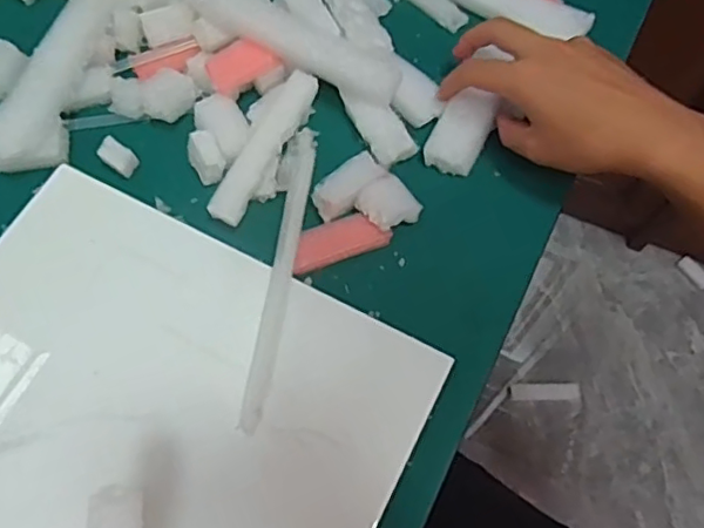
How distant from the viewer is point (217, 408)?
0.40m

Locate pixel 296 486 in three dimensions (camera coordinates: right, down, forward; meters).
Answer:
(-0.032, 0.126, 0.396)

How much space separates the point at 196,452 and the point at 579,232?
40.87 inches

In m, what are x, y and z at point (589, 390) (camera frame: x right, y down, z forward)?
(0.385, 0.204, 1.150)

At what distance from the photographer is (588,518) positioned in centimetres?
107.1

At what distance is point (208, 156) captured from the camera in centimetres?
45.7

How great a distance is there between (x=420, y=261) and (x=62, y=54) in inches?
11.46

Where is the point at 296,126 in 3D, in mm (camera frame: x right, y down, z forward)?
(-39, -96, 470)

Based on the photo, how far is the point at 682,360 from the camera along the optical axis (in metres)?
1.19

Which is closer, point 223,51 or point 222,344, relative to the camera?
point 222,344

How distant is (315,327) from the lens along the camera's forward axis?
0.42 m

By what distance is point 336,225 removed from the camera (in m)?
0.46

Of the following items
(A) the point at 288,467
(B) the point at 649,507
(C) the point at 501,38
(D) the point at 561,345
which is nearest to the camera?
(A) the point at 288,467

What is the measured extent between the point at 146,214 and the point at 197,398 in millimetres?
132

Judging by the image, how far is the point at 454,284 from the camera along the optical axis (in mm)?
489

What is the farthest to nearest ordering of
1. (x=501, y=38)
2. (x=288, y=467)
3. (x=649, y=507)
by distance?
(x=649, y=507) > (x=501, y=38) > (x=288, y=467)

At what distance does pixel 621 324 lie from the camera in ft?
3.96

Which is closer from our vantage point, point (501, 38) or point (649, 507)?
point (501, 38)

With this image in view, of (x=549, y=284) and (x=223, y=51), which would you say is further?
(x=549, y=284)

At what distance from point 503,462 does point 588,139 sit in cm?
80.2

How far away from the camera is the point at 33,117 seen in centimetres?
45.4

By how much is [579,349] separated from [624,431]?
0.14 meters

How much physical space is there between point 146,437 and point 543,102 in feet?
1.00
